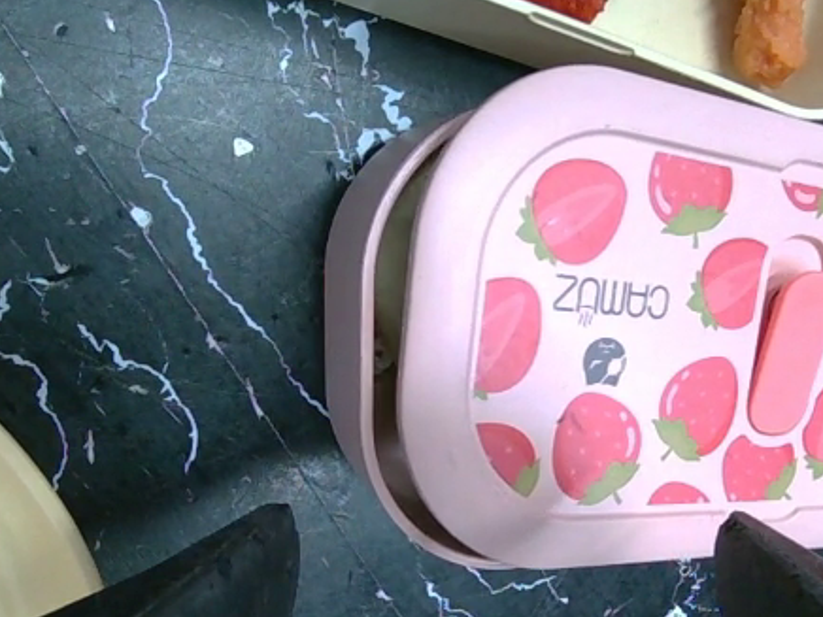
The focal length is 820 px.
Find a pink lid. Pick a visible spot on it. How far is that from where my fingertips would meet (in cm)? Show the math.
Where the fingertips would meet: pixel (502, 522), depth: about 14.9 cm
Pink lid: pixel (638, 208), depth: about 16.4 cm
Forward = object depth - fingertip depth = 16.4 - 14.9 = 1.5 cm
Right of the fingertips: about 2.7 cm
Down from the fingertips: about -6.1 cm
Total distance = sqrt(forward^2 + right^2 + down^2) = sqrt(1.5^2 + 2.7^2 + (-6.1)^2) = 6.8 cm
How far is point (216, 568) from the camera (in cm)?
11.1
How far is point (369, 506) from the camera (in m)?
0.215
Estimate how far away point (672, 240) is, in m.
0.170
